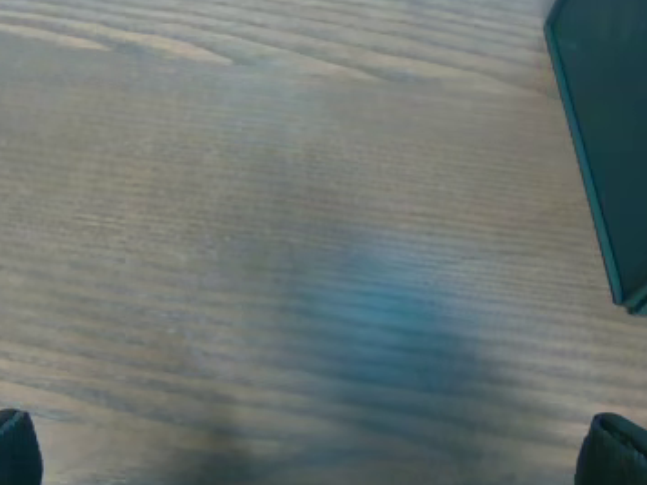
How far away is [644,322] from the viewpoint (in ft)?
0.767

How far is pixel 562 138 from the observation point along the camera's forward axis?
0.933 feet

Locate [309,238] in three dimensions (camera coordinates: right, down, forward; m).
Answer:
(-0.006, -0.002, 0.238)

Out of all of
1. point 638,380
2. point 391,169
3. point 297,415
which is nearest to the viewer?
point 297,415

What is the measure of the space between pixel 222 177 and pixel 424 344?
0.353 ft

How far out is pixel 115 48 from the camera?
287 mm

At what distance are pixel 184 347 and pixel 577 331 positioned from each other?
147 mm

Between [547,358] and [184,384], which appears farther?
[547,358]

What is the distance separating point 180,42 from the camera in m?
0.293

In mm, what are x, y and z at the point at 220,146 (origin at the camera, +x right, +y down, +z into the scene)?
(-46, -43, 259)

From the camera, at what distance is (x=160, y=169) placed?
0.816 ft

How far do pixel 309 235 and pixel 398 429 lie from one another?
0.271ft

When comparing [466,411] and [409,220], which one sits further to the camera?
[409,220]

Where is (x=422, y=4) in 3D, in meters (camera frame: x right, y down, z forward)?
(0.055, -0.134, 0.331)

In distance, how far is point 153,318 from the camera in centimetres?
21.2

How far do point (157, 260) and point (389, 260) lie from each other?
9.1cm

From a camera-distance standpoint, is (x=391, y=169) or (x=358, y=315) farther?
(x=391, y=169)

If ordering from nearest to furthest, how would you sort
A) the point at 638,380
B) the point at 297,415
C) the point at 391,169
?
the point at 297,415, the point at 638,380, the point at 391,169

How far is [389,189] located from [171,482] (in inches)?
5.65

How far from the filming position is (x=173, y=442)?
18.9 centimetres

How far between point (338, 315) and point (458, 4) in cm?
21.2

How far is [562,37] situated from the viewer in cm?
30.8

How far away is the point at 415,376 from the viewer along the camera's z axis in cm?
21.0
